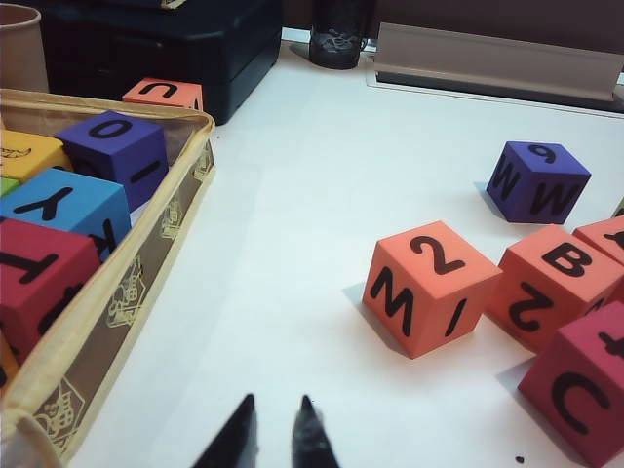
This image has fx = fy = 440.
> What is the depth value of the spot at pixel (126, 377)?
That's 22.6 centimetres.
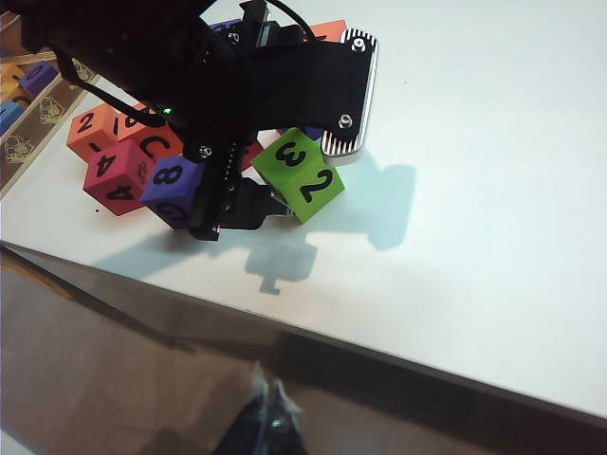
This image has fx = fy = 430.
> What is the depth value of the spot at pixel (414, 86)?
That's 41.3 centimetres.
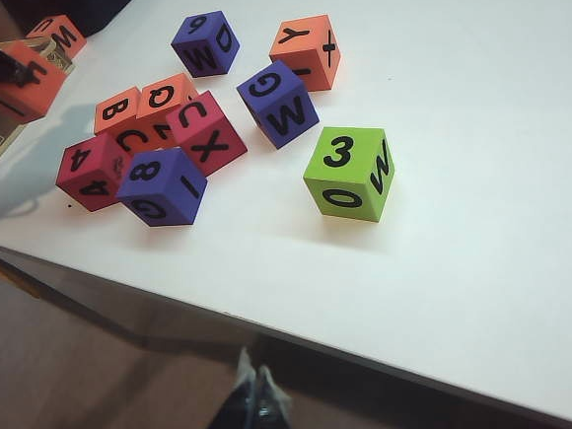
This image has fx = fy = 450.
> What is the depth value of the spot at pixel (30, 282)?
That's 81.5 centimetres.
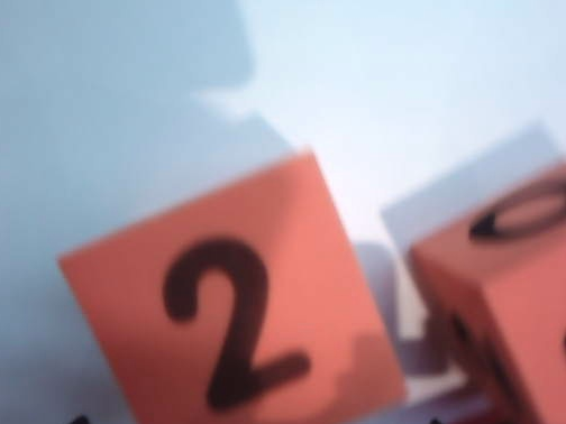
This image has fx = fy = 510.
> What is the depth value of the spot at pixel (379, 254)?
That's 14.7 centimetres.
